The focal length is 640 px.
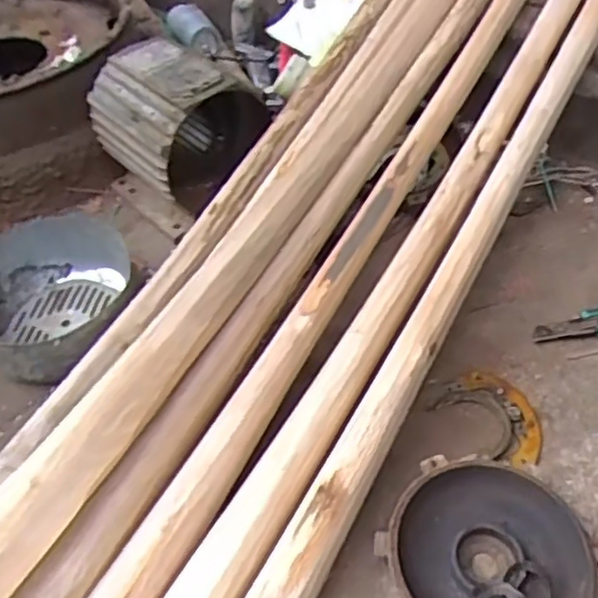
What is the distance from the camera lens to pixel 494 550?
51.0cm

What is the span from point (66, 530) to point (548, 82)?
0.639m

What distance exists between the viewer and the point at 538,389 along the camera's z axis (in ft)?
1.995

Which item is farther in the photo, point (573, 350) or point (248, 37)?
point (248, 37)

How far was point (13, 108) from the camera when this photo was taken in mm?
761

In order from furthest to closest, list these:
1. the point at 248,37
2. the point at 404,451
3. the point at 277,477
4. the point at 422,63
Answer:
the point at 248,37 > the point at 422,63 > the point at 404,451 > the point at 277,477

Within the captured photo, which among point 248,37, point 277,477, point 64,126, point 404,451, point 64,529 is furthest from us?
point 248,37

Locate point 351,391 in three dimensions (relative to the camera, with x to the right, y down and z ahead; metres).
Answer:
(0.044, 0.078, 0.535)

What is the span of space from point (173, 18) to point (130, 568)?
0.895m

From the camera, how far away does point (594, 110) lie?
80.6 cm

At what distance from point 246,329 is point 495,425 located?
0.800ft

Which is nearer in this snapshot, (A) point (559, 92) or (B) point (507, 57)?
(A) point (559, 92)

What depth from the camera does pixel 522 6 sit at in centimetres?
79.8

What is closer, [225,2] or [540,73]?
[540,73]

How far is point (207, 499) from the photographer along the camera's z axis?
497 mm

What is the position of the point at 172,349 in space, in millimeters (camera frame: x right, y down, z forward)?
(-103, 41, 517)

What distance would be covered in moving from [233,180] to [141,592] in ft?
1.364

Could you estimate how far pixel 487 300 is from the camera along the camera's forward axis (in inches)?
26.94

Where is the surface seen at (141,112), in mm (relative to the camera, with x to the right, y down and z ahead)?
(-180, -214, 727)

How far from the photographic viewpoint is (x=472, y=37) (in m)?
0.730

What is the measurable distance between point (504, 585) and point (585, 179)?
1.759 ft

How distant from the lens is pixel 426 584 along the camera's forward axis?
19.03 inches

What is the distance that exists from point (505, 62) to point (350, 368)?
47.9 cm
